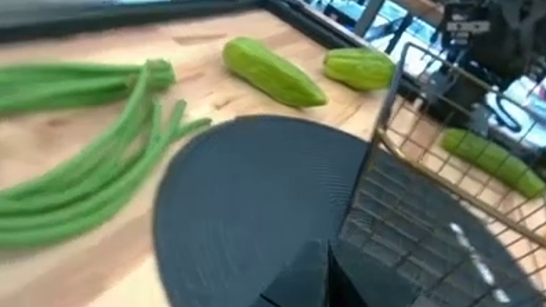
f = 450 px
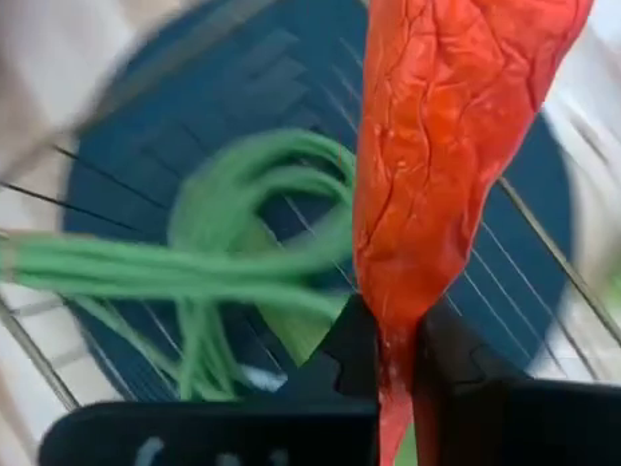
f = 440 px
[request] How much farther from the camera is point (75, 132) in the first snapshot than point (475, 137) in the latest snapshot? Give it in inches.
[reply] 10.3 in
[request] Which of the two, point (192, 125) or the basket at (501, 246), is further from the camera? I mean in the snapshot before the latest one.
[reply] The basket at (501, 246)
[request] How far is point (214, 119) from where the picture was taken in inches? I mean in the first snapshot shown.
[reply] Around 17.1 in
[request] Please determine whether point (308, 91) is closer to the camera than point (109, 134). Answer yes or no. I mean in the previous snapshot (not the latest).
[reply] No
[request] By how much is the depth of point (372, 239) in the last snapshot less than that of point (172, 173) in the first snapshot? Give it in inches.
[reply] 10.1 in
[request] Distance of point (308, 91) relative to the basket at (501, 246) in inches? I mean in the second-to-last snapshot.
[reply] Around 10.7 in
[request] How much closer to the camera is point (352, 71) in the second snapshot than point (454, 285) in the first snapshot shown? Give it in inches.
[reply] 2.0 in
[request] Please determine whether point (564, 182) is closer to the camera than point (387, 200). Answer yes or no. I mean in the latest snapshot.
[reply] No
